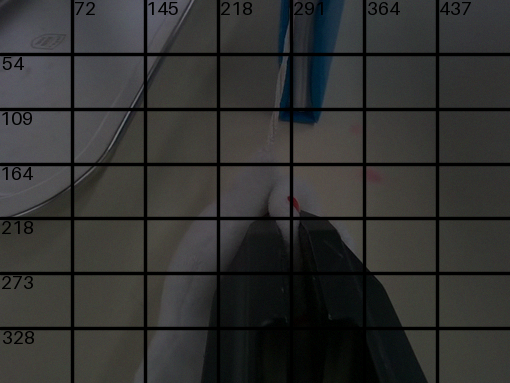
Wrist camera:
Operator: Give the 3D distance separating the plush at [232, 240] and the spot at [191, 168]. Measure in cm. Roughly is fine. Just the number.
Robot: 9
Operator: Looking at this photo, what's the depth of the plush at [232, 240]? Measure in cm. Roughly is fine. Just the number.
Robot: 9
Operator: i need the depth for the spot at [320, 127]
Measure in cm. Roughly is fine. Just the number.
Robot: 18
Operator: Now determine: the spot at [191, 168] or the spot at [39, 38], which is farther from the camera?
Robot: spot at [39, 38]
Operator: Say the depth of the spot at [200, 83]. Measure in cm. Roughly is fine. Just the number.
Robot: 20
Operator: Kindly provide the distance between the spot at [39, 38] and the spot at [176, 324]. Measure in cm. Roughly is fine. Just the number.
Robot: 23
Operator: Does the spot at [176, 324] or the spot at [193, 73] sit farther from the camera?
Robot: spot at [193, 73]
